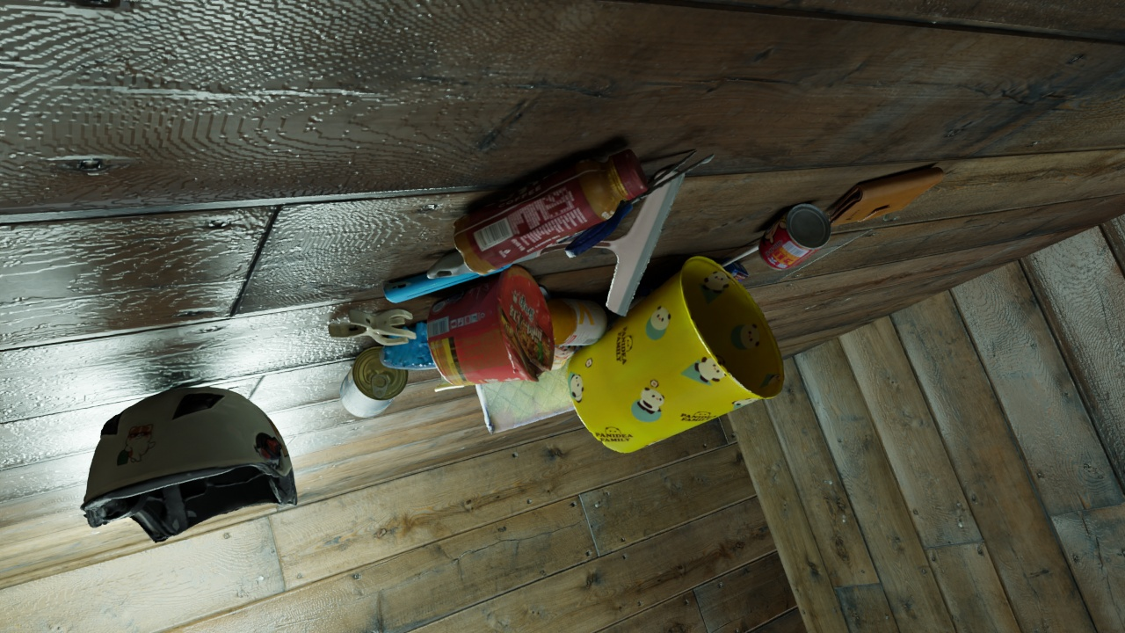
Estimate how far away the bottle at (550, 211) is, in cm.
71.6
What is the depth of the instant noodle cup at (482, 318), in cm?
94.9
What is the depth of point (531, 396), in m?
1.329
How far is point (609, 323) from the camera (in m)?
1.299
